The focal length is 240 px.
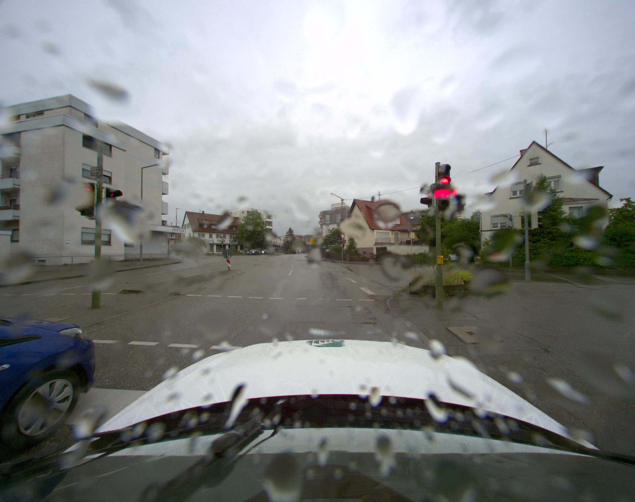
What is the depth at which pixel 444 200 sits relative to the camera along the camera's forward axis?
221 inches

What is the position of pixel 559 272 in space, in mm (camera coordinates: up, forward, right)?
(-1517, 15842, 15831)

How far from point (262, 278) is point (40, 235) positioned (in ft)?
76.3

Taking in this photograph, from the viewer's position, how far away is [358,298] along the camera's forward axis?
7.41 m

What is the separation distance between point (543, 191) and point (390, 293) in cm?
1959

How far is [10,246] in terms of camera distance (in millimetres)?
12808

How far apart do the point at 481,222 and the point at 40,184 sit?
134 feet

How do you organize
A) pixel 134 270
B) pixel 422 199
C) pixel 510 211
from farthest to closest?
1. pixel 510 211
2. pixel 134 270
3. pixel 422 199

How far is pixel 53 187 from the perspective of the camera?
20497 millimetres

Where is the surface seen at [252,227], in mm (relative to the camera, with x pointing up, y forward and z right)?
(6396, 70013, -20519)

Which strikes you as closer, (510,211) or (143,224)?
(510,211)

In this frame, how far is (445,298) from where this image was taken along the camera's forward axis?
6614 millimetres

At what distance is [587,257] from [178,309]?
25.1m

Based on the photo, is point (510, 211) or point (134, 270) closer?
point (134, 270)

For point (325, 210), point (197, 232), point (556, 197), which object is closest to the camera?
point (556, 197)

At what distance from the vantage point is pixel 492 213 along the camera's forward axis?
76.6 ft

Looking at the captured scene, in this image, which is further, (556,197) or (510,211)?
(510,211)

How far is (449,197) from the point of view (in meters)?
5.64

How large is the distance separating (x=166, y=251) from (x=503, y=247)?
38.8 meters

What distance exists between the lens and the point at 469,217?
29.2 metres

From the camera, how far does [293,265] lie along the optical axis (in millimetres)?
22443

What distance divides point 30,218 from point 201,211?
187 feet

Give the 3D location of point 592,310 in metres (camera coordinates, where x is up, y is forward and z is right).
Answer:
(-1.25, 4.99, 5.68)
